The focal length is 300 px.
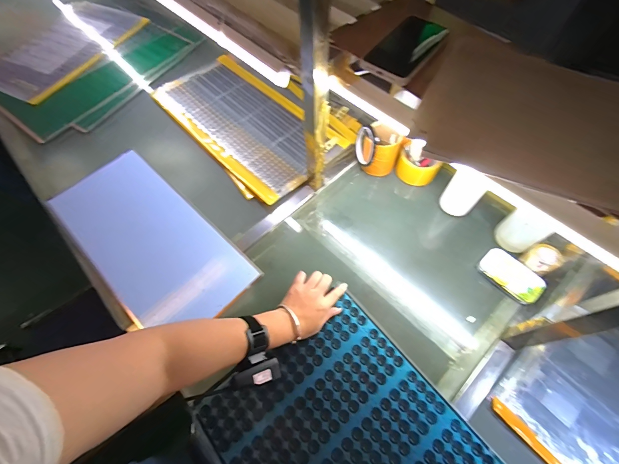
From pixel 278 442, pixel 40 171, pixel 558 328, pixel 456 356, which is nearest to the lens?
pixel 558 328

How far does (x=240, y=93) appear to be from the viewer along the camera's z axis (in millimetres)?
877

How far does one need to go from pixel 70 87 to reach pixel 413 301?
1110 millimetres

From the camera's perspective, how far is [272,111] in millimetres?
834

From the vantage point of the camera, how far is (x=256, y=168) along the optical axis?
0.73m

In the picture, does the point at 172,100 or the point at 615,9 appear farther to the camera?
the point at 615,9

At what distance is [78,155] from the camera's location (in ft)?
2.65

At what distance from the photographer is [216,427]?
499 mm

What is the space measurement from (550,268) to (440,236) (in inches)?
8.35

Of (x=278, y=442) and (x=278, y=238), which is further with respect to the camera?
(x=278, y=238)

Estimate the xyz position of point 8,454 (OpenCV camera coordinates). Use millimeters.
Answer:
(-168, 124, 166)

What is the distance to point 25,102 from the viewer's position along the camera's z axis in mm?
826

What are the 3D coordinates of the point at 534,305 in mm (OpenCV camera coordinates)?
(435, 141, 574)

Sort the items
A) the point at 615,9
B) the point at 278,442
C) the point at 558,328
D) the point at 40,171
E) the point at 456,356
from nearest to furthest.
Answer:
the point at 558,328
the point at 278,442
the point at 456,356
the point at 40,171
the point at 615,9

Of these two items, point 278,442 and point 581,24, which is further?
point 581,24

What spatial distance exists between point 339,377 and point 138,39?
119.1cm

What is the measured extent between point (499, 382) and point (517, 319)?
0.12m

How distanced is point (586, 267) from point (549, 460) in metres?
0.38

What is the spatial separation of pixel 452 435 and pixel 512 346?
0.19m

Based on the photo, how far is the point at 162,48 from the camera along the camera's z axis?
3.348 feet

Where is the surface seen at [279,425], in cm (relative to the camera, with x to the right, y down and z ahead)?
(-5.0, 32.4, 49.9)

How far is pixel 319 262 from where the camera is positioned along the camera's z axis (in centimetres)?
64.7

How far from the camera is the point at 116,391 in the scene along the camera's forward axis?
26.8 cm
